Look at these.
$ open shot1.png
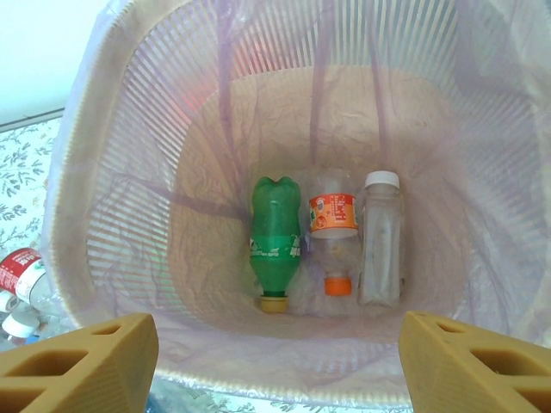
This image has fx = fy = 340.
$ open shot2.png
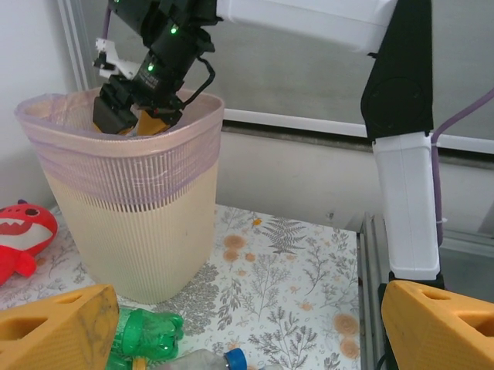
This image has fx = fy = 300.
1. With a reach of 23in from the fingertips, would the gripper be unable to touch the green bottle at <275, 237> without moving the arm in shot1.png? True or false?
false
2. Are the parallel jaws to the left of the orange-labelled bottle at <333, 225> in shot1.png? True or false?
true
